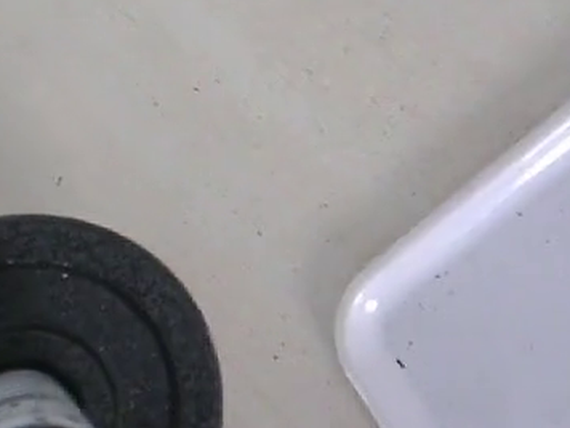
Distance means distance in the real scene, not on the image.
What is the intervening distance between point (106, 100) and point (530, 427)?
27.0 cm

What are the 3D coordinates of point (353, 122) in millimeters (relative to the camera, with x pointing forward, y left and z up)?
(365, -32, 43)

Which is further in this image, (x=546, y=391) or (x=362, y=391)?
(x=362, y=391)

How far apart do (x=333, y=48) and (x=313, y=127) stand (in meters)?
0.040

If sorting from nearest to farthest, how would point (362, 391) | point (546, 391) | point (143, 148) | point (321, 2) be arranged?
point (546, 391)
point (362, 391)
point (321, 2)
point (143, 148)

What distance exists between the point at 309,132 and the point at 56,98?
16.2 centimetres

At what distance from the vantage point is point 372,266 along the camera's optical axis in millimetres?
342

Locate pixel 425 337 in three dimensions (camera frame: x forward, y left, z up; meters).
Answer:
(0.336, -0.059, -0.051)

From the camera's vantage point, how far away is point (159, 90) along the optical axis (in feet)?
1.374

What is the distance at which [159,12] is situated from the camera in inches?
16.82

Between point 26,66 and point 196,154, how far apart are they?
136 mm

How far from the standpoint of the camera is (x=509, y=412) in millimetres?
317

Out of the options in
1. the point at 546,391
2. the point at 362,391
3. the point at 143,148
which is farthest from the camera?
the point at 143,148

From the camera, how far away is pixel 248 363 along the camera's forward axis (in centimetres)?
37.2

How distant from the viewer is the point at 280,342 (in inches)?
14.41

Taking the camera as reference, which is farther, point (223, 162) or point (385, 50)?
point (223, 162)

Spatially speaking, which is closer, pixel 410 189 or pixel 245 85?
pixel 410 189

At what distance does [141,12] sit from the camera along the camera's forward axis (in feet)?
1.419

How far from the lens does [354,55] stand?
37.0cm

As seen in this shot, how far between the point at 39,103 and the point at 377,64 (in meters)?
0.205

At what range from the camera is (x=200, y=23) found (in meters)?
0.413

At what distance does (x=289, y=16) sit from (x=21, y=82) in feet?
0.573

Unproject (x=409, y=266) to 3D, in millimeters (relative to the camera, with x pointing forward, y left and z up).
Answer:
(338, -53, -22)
